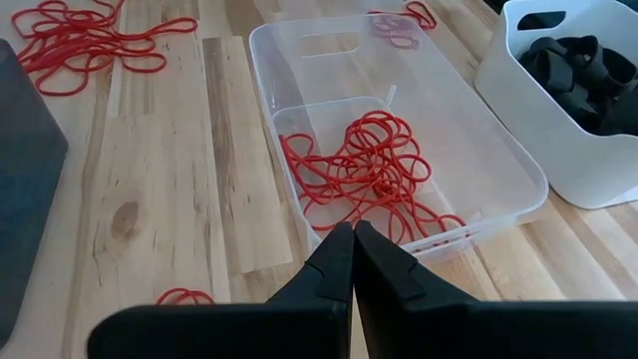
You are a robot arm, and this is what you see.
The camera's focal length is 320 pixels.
| which nearer the spot at column 557, row 283 vs the spot at column 352, row 260 | spot at column 352, row 260 |
| range to the spot at column 610, row 83 (centimeters) | 28 |
| distance between the spot at column 328, row 41 and the spot at column 557, row 283 (centimeters) | 26 |
| the spot at column 328, row 41 distance to camera (centimeters) | 28 |
| Euclidean distance the spot at column 381, row 39 to the spot at column 610, row 83 (centimeters) | 20 |
